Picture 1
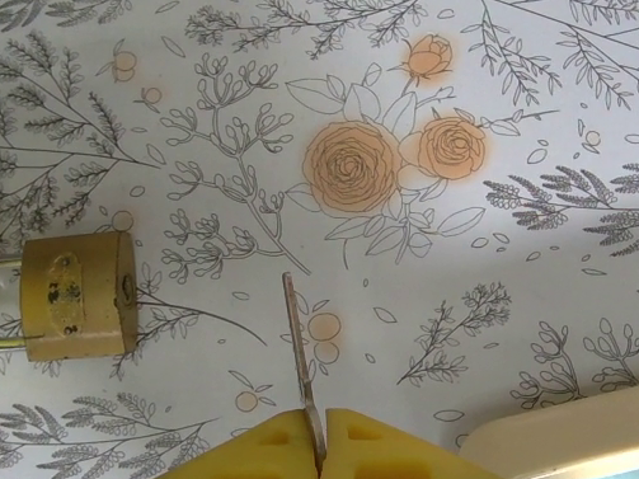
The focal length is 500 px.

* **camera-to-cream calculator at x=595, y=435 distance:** 16.6 cm.
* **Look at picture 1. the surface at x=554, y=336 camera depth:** 19.3 cm.
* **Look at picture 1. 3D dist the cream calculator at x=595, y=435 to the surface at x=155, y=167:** 19.2 cm.
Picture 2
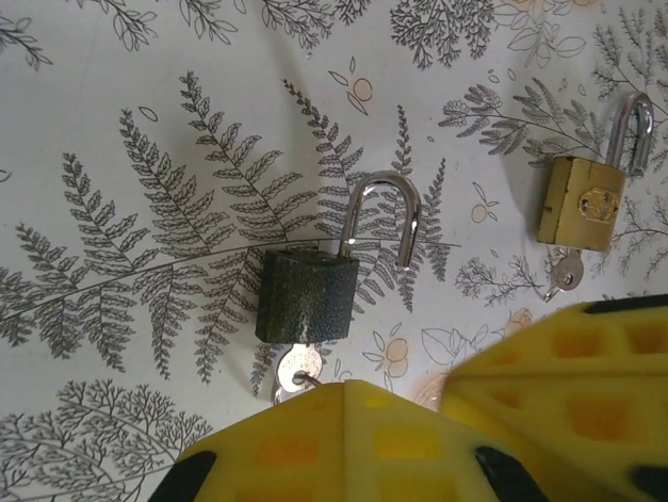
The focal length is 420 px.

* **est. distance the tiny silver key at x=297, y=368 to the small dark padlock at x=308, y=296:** 3.2 cm.
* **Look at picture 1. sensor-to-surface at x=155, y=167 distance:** 20.7 cm.
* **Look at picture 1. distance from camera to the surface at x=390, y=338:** 19.5 cm.
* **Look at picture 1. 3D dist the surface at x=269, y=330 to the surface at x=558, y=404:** 11.0 cm.
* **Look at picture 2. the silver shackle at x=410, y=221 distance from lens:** 15.4 cm.
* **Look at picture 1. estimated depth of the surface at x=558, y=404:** 17.7 cm.
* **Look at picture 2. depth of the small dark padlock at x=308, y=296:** 13.0 cm.
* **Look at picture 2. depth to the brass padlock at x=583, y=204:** 18.0 cm.
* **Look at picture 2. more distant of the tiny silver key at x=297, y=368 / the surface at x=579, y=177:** The surface at x=579, y=177.
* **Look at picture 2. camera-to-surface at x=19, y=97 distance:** 9.9 cm.
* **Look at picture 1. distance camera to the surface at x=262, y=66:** 21.0 cm.
